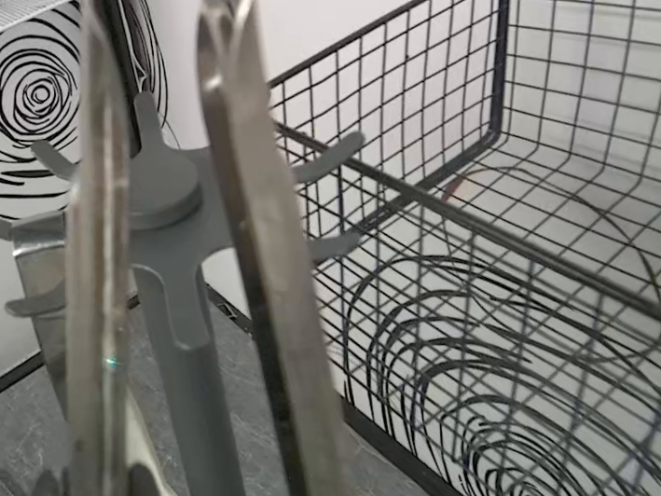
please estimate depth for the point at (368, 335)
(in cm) 58.9
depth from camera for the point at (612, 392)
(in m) 0.455
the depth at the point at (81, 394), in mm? 82
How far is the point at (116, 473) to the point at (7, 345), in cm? 68.7
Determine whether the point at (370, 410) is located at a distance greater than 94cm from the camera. no
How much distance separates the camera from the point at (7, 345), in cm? 67.7
